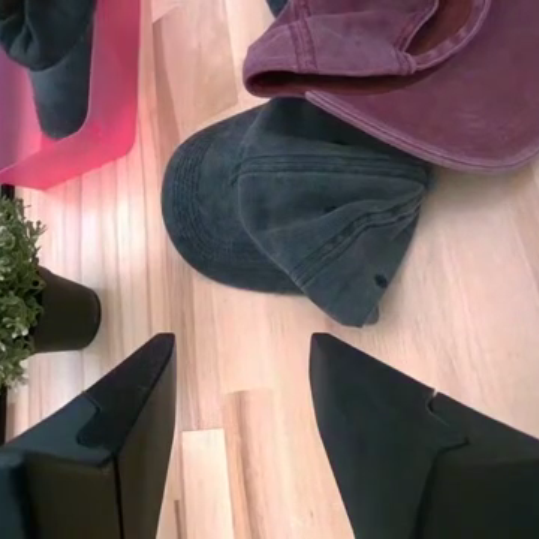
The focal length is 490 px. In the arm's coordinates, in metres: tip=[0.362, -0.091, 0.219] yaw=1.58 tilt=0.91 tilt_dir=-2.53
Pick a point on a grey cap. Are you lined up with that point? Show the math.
Grey cap: at (295, 210)
Where the gripper would land if lowered vertically: (451, 417)
Gap right in the image ~ -0.060 m
Gap up in the image ~ 0.127 m
Image right, in the arm's axes = (cos(yaw), sin(yaw)) = (cos(1.58), sin(1.58)) = (-0.009, 1.000)
Image up, in the arm's axes = (-sin(yaw), cos(yaw)) = (-1.000, -0.009)
Move = gap right * image right + gap up * image up = -0.060 * (-0.009, 1.000) + 0.127 * (-1.000, -0.009) = (-0.126, -0.061) m
New position = tip + move = (0.362, -0.091) + (-0.126, -0.061) = (0.236, -0.152) m
Length of the move = sqrt((-0.126)**2 + (-0.061)**2) = 0.140 m
Lined up (within 0.02 m)? 0.140 >= 0.02, so no
